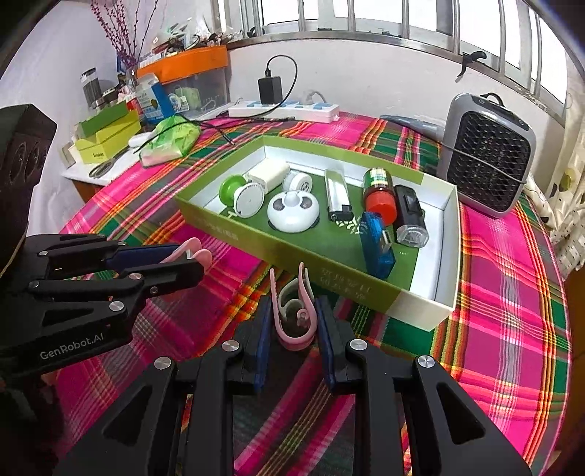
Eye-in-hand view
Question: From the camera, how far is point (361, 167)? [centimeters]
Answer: 22.7 cm

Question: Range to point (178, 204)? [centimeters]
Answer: 19.4 cm

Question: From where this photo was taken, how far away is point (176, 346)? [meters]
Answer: 0.133 m

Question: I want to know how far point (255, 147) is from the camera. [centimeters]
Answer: 26.3 cm

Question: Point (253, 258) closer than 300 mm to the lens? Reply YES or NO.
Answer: YES

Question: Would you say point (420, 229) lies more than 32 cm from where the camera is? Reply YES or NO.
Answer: NO

